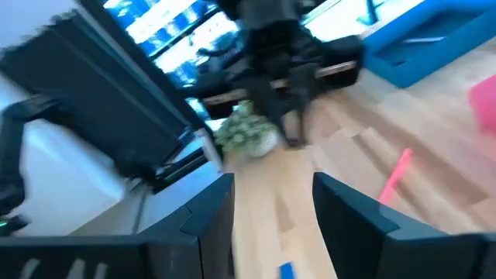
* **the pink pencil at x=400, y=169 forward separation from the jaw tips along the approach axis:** 29 cm
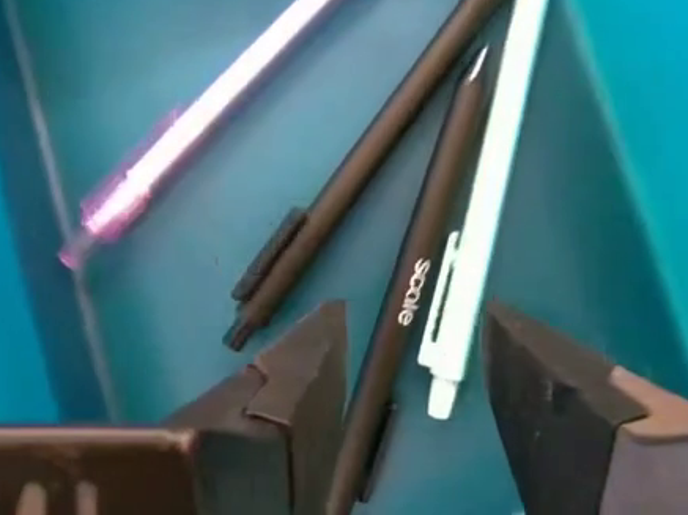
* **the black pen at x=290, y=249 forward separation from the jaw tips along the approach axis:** 4 cm
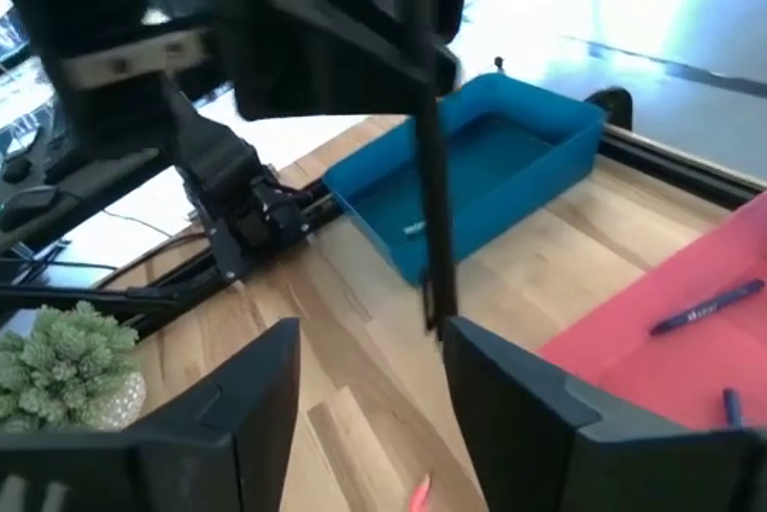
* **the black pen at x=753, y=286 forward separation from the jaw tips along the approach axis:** 22 cm
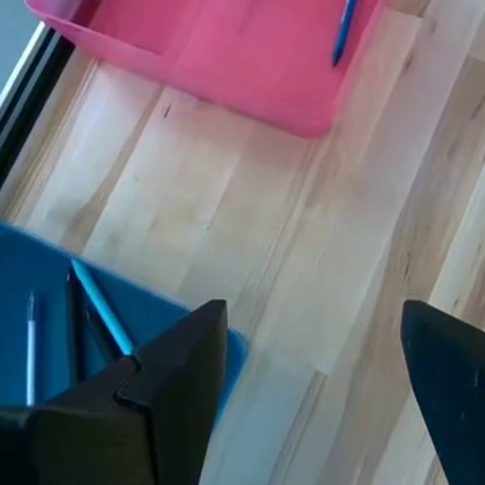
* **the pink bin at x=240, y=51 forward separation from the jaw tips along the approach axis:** 31 cm
